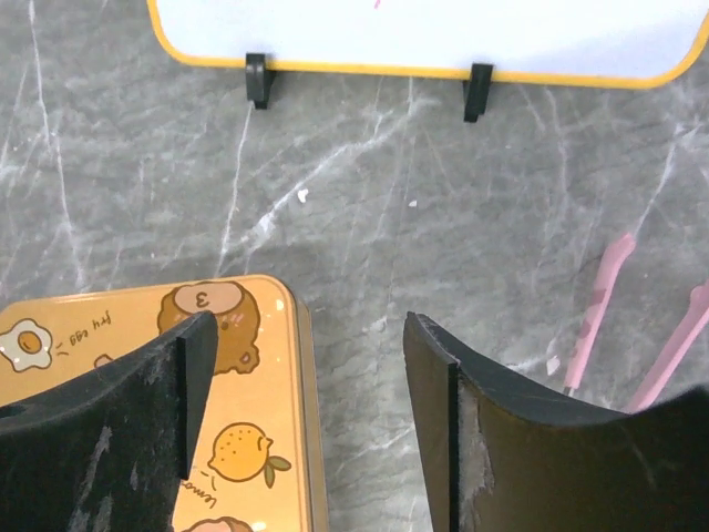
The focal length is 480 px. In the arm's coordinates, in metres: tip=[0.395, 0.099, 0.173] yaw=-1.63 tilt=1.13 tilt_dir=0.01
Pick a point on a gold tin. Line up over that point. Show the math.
Gold tin: pixel (252, 490)
Spot straight below the gripper: (361, 356)
Gap right in the picture ~ -0.051 m
Gap up in the picture ~ -0.070 m
Picture right, in the arm's axes = (cos(yaw), sin(yaw)) = (cos(-1.63), sin(-1.63)) = (-0.059, -0.998)
Picture up, in the arm's axes = (-sin(yaw), cos(yaw)) = (0.998, -0.059)
Move = gap right * picture right + gap up * picture up = -0.051 * (-0.059, -0.998) + (-0.070) * (0.998, -0.059) = (-0.067, 0.055) m
New position = tip + move = (0.395, 0.099) + (-0.067, 0.055) = (0.328, 0.154) m
Length of the move = sqrt((-0.067)**2 + 0.055**2) = 0.087 m
Lined up already (within 0.02 m)? 0.087 >= 0.02, so no
